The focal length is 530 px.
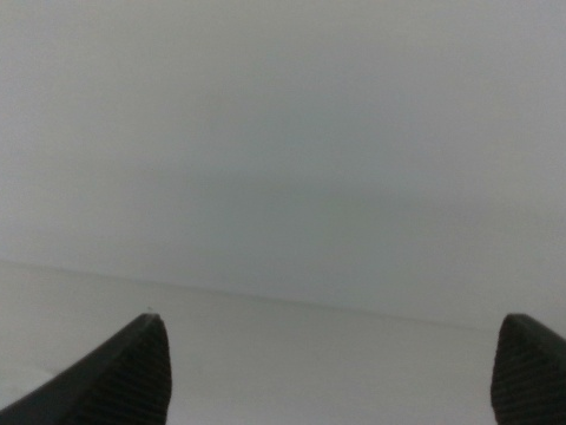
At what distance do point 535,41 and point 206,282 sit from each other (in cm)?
47.7

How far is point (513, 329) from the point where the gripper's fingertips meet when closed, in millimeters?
39

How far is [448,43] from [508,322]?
0.494m

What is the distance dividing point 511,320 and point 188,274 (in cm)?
62.5

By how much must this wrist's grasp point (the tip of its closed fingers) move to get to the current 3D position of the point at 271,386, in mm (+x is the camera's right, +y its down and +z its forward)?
(-22, 154, 453)

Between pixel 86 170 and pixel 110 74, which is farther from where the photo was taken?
pixel 86 170

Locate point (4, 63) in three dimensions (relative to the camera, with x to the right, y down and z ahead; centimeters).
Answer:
(-31.6, -16.9, 61.6)

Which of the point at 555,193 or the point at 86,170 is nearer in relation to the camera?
the point at 555,193

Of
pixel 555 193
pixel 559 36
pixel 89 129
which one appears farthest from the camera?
pixel 89 129

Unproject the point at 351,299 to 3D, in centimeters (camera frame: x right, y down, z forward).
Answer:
(9.0, 11.3, 68.9)

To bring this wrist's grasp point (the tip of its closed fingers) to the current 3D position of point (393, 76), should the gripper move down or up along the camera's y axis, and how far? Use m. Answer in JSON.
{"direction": "up", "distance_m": 0.178}

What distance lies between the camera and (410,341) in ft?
2.145

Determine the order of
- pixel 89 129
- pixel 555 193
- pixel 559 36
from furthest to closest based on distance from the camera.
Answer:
1. pixel 89 129
2. pixel 555 193
3. pixel 559 36

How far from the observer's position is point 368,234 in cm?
64.3

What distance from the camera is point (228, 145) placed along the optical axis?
62.1 cm

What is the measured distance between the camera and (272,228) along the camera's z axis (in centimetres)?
65.9

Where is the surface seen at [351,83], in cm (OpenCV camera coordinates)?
(7.5, -13.9, 57.5)

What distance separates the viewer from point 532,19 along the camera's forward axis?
527 millimetres

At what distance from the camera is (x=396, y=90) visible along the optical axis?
571 mm

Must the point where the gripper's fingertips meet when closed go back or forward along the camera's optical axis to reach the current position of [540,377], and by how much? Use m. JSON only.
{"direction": "back", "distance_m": 0.022}

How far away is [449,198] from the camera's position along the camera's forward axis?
1.999 feet

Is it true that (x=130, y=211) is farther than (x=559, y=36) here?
Yes

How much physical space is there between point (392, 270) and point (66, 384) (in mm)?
601

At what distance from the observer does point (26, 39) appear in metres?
0.602

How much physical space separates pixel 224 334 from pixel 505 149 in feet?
1.266

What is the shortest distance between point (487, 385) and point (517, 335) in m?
0.546

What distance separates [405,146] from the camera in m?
0.592
